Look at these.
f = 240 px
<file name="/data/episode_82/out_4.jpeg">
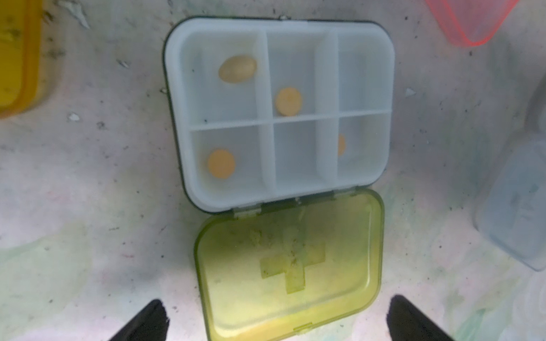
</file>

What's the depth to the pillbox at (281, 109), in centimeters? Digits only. 10.1
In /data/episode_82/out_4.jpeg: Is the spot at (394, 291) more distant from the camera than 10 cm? yes
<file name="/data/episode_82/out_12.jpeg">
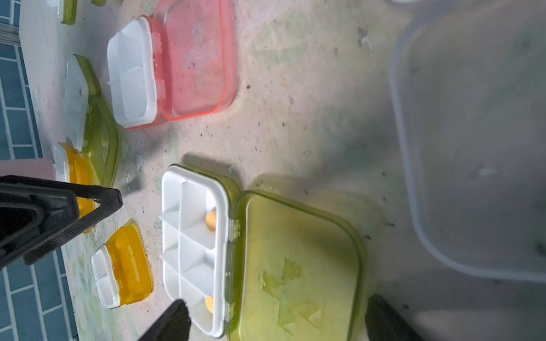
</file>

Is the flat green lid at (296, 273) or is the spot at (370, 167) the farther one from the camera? flat green lid at (296, 273)
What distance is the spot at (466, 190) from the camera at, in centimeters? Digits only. 7.4
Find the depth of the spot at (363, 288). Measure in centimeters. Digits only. 9.8
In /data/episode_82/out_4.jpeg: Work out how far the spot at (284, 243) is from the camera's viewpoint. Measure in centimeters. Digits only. 12.5
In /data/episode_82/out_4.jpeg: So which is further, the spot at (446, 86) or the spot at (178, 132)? spot at (446, 86)
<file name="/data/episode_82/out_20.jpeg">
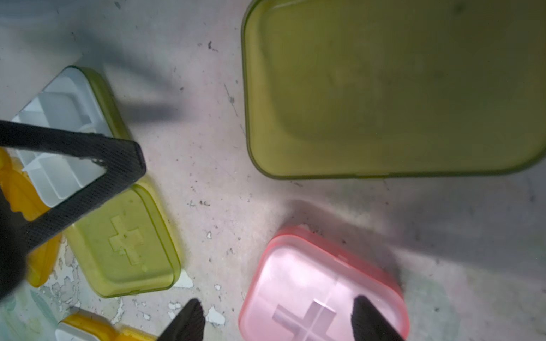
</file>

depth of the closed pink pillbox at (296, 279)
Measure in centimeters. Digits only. 11.5
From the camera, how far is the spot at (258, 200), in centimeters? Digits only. 13.1
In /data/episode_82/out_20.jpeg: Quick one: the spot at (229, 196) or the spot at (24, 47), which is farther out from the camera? spot at (24, 47)
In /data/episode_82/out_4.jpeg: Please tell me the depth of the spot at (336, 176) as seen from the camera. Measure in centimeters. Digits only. 10.9
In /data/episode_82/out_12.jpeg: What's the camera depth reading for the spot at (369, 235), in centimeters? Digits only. 9.4
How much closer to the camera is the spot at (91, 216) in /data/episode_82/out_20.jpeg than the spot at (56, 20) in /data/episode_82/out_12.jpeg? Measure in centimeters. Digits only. 16.8
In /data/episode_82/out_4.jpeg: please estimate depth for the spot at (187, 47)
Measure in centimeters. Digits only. 9.1
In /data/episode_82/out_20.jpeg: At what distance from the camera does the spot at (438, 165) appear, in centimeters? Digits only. 9.8
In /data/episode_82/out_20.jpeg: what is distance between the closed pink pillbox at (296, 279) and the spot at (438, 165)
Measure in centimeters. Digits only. 7.7
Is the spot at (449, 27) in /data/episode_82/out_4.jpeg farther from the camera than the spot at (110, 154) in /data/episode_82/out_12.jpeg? no
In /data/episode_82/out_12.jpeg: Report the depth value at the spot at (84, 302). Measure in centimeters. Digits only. 44.5
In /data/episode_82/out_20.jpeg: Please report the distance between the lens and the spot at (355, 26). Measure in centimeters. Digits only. 9.2
